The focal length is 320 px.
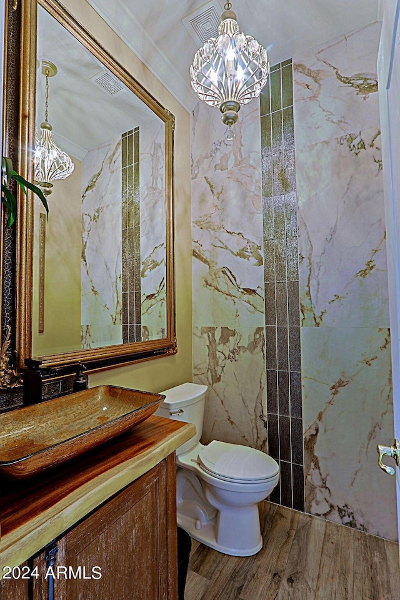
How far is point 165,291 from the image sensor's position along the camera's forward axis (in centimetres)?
213

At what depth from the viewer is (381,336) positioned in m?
1.79

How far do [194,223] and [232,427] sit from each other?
1.52 meters

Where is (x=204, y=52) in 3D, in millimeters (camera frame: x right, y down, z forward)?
(21, -1302, 1680)

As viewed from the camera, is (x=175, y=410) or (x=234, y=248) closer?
(x=175, y=410)

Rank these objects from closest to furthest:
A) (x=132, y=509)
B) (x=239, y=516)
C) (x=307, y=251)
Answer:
(x=132, y=509), (x=239, y=516), (x=307, y=251)

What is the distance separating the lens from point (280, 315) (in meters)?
2.08

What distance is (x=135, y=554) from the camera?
99cm

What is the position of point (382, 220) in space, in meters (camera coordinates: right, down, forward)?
(1.02, -0.44, 1.79)

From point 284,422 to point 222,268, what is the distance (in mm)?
1118

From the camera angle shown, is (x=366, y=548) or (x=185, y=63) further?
(x=185, y=63)

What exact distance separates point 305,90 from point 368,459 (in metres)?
2.26

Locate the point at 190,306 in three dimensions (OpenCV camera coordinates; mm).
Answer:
(-73, 47, 2414)

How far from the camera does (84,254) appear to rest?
5.23 ft

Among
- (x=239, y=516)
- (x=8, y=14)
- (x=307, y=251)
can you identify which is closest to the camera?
(x=8, y=14)

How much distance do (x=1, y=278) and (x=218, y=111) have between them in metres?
1.95

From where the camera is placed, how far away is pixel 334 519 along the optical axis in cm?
188

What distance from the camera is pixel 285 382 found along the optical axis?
6.75ft

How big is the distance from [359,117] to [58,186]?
1721mm

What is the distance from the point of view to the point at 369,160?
1.84 m

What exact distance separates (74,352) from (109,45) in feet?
5.32

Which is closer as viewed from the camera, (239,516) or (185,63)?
(239,516)

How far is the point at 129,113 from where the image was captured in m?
1.87
